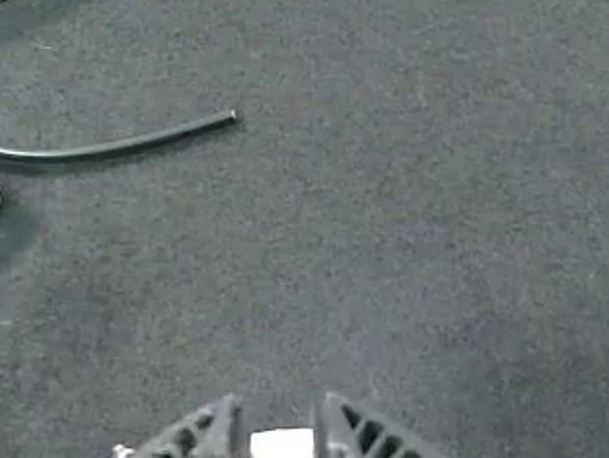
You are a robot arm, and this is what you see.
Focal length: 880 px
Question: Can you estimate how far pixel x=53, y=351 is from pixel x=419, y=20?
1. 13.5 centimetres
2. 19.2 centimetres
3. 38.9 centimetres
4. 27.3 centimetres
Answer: 1

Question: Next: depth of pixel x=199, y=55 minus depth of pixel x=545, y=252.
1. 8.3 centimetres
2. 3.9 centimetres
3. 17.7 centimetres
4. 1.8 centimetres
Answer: 2

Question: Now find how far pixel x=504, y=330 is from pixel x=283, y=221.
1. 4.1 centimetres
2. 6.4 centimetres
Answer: 2

